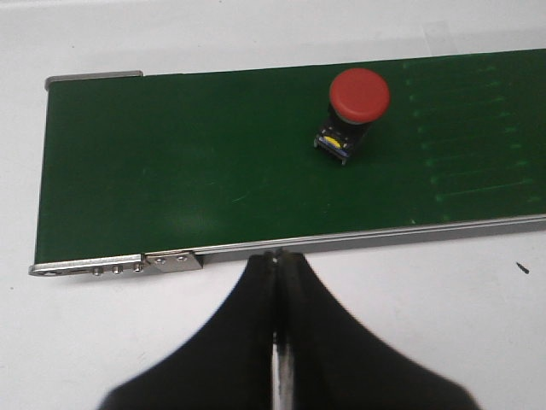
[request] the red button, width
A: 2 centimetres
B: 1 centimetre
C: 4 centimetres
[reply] C
